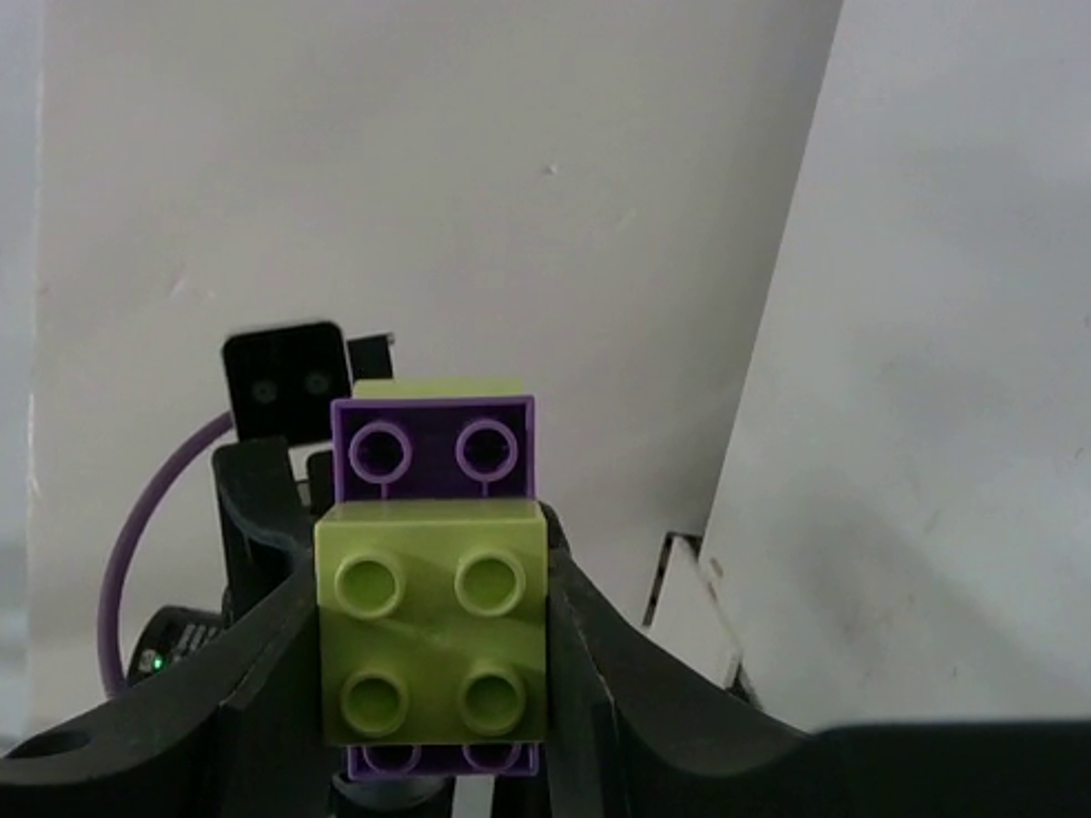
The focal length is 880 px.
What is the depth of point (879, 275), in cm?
45.2
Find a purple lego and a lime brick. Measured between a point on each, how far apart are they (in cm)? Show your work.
Purple lego: at (462, 446), depth ≈ 13.1 cm
Lime brick: at (433, 586), depth ≈ 11.8 cm
Offset in the image plane ≈ 1.9 cm
Depth offset = 13.1 - 11.8 = 1.3 cm
Total distance = sqrt(offset in the image plane^2 + depth offset^2) = sqrt(1.9^2 + 1.3^2) = 2.3 cm
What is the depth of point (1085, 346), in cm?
29.1
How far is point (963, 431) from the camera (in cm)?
35.4
